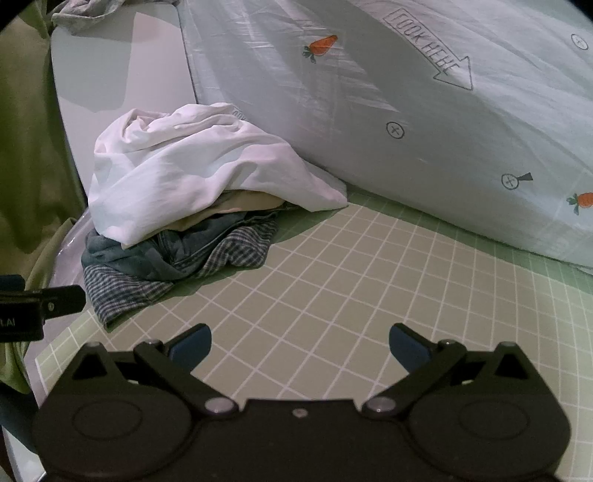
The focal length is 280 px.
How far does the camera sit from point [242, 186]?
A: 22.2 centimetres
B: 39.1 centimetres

B

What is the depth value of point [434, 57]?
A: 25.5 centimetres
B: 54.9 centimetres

A

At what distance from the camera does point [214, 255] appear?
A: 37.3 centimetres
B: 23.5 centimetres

A

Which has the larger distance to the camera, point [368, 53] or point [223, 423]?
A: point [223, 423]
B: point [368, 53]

B

